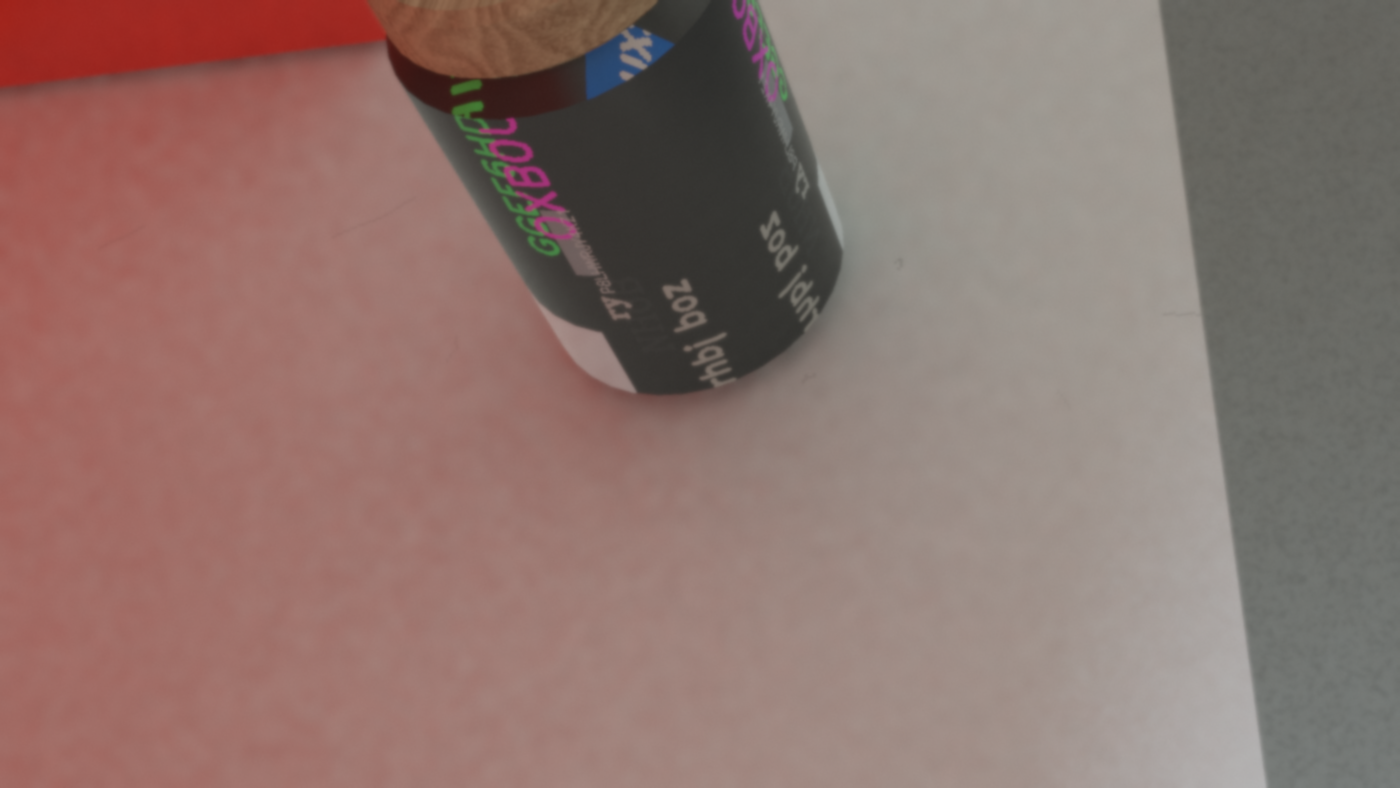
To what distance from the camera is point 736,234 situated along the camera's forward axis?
1.018ft

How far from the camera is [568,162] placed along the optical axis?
286 mm

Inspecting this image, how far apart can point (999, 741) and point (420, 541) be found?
0.126 meters

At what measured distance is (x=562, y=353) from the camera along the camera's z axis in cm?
36.3

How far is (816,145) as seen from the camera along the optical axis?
1.232 feet

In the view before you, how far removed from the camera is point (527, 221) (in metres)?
0.303

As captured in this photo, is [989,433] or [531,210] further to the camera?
[989,433]

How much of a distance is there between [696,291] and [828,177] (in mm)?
67

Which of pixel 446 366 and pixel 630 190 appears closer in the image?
pixel 630 190

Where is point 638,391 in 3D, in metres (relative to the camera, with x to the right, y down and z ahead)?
(-0.012, -0.001, 0.342)

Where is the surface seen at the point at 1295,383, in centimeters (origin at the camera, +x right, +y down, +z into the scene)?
(34.5, -0.6, 99.4)

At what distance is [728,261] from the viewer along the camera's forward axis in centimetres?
31.3

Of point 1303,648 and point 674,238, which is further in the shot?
point 1303,648

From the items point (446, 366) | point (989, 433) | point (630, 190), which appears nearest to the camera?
point (630, 190)

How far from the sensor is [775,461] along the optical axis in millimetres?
331

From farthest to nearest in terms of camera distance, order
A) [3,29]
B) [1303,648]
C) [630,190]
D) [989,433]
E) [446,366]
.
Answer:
[1303,648] → [3,29] → [446,366] → [989,433] → [630,190]

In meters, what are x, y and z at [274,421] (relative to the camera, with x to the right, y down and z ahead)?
(-0.094, 0.006, 0.378)

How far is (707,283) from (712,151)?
2.9 centimetres

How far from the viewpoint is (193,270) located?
0.415 meters

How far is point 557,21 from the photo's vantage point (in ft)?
0.871

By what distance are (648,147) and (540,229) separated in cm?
2.8

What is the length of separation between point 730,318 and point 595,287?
0.090ft

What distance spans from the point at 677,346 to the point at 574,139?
0.058 metres
